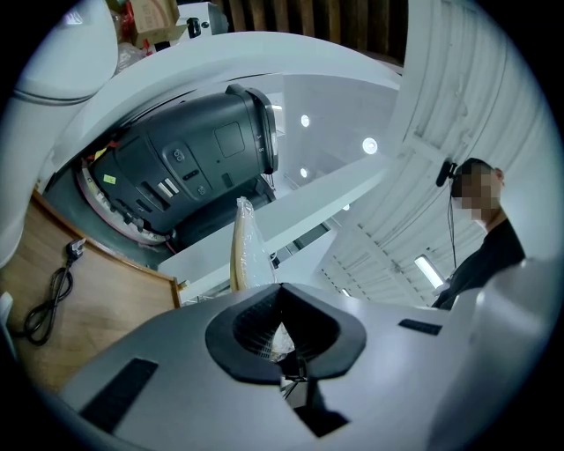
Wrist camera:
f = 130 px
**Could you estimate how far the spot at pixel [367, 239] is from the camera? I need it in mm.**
approx. 2327mm

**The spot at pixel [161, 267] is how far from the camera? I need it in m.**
approx. 0.664m

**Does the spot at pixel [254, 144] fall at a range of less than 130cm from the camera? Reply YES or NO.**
YES

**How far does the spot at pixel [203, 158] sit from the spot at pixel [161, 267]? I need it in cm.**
approx. 73.0cm

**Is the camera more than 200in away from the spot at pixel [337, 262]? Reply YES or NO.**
NO

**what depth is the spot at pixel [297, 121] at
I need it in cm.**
approx. 403.6cm

